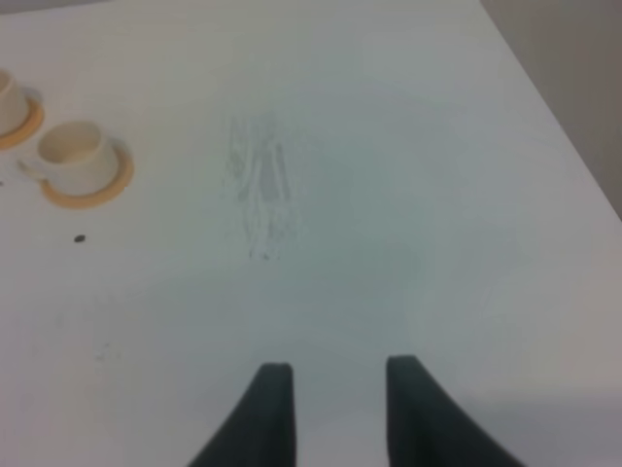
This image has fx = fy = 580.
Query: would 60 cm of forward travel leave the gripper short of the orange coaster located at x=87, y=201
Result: no
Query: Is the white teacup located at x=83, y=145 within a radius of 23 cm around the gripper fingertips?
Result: no
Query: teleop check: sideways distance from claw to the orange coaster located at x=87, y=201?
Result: 18.0 cm left
